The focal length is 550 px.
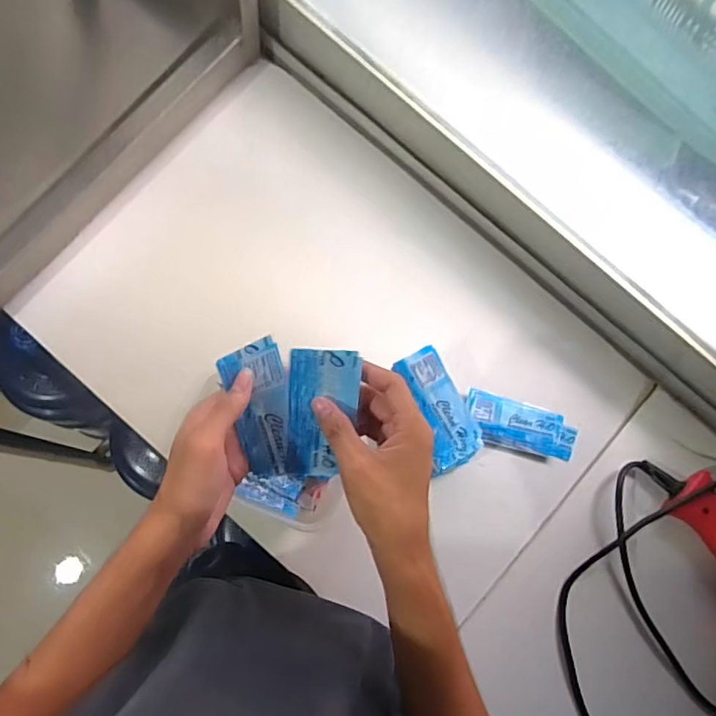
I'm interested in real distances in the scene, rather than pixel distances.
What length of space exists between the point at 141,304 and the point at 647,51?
483 millimetres

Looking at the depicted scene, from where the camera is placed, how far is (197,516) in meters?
0.342

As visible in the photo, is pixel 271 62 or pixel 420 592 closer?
pixel 420 592

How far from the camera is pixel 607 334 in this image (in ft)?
2.101

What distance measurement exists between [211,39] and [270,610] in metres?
0.577

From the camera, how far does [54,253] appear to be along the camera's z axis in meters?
0.580

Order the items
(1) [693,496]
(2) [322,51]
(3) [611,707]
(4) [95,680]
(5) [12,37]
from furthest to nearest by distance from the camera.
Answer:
(5) [12,37]
(2) [322,51]
(1) [693,496]
(3) [611,707]
(4) [95,680]

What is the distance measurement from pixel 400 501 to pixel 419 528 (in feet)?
0.081

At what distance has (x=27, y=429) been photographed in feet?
4.074

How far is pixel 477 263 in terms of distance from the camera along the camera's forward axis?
0.643 m

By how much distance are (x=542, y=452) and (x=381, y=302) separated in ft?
0.785

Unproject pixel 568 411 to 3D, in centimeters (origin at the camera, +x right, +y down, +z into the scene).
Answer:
(22.5, 6.6, 61.6)

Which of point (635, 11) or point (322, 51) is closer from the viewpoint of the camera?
point (635, 11)

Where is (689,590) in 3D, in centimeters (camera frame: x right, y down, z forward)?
(34.0, 24.6, 56.7)

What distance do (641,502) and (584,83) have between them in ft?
1.310

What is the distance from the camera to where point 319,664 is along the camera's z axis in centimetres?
33.5

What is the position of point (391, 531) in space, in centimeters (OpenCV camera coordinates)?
(2.0, 11.5, 34.2)

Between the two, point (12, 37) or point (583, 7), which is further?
point (12, 37)

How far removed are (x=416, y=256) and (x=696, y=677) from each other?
526mm

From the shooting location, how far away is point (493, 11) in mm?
486

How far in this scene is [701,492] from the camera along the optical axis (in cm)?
56.4

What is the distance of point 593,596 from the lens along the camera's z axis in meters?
0.548

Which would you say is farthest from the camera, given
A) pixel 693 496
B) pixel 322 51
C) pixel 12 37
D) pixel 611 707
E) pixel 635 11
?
pixel 12 37
